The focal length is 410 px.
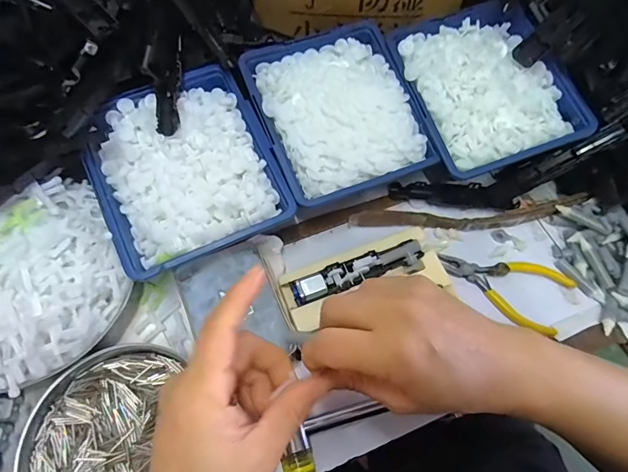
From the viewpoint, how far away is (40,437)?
296 millimetres

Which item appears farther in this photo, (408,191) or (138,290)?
(408,191)

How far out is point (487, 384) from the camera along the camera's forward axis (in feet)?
0.733

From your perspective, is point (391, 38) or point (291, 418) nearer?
point (291, 418)

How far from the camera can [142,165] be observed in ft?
1.124

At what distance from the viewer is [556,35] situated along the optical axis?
378 millimetres

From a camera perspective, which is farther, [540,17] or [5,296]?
[540,17]

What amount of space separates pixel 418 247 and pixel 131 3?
0.332 m

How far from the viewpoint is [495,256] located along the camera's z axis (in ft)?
1.264

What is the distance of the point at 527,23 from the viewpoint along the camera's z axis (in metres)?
0.396

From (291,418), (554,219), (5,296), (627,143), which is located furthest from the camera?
(554,219)

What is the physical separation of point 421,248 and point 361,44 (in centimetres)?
21.2

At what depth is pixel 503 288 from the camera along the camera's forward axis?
1.202ft

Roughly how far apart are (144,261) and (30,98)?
167mm

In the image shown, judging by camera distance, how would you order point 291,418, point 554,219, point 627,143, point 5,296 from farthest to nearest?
1. point 554,219
2. point 627,143
3. point 5,296
4. point 291,418

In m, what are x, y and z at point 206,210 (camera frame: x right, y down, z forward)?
(-0.088, -0.021, 0.337)

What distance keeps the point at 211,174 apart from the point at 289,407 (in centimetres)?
20.2

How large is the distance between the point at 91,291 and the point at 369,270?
22.3 cm

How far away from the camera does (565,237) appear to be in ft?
1.295

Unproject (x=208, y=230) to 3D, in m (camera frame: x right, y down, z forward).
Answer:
(-0.086, -0.004, 0.332)

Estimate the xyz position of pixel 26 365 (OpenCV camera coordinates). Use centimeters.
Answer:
(-21.3, 9.6, 30.4)

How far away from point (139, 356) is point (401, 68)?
34.3 centimetres

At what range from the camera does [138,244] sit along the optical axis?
337 millimetres
